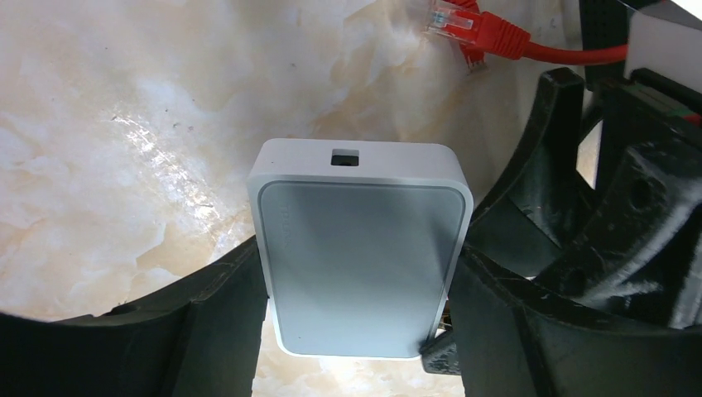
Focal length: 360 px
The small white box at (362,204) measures 0.067 m across.
